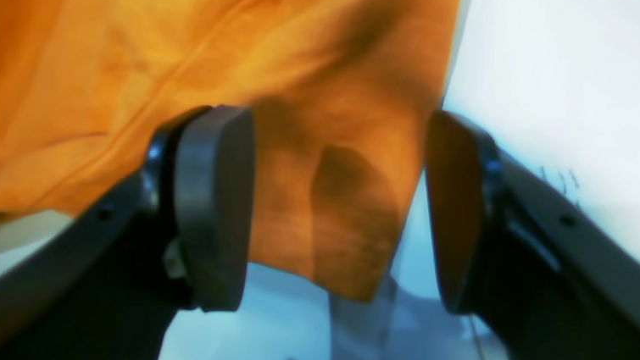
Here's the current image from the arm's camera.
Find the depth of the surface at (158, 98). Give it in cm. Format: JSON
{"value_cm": 16.0}
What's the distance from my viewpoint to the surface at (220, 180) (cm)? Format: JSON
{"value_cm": 8.9}
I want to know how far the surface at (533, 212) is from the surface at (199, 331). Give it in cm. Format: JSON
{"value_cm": 15.7}
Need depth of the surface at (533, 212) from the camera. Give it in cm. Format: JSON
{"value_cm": 7.6}
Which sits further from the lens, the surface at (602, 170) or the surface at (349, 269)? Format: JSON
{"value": "surface at (349, 269)"}
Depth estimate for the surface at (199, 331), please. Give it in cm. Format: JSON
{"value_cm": 19.4}
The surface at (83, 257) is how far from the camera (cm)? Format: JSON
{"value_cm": 7.0}
